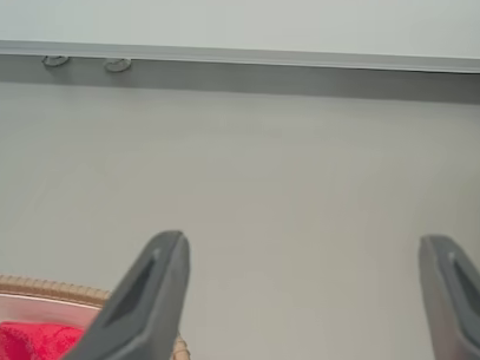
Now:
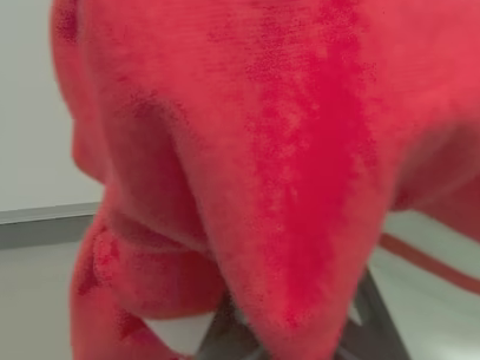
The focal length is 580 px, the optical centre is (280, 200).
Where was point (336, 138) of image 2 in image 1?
out of view
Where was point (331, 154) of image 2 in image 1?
out of view
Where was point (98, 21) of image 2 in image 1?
moved
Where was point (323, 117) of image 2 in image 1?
out of view
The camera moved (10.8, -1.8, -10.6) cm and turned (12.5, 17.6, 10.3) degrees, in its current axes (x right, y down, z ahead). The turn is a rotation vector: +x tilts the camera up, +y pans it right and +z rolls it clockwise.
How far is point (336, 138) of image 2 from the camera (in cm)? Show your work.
Match in image 1: out of view, so can't triangulate
Depth ≈ 7.6 cm
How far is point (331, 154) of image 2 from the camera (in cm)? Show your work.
Match in image 1: out of view, so can't triangulate
Depth ≈ 7.6 cm
